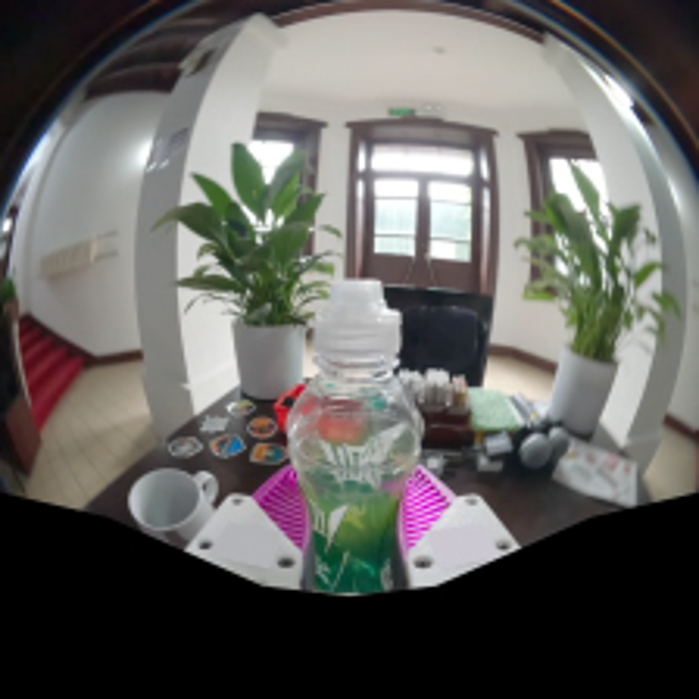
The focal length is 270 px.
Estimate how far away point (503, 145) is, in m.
2.218
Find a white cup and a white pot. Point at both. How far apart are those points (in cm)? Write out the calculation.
White cup: pixel (170, 507), depth ≈ 19.7 cm
White pot: pixel (269, 357), depth ≈ 50.9 cm
Offset in the image plane ≈ 15.2 cm
Depth offset = 50.9 - 19.7 = 31.2 cm
Distance = √(offset in the image plane² + depth offset²) = √(15.2² + 31.2²) = 34.7 cm
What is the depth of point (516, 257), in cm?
268.4
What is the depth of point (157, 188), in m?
0.861
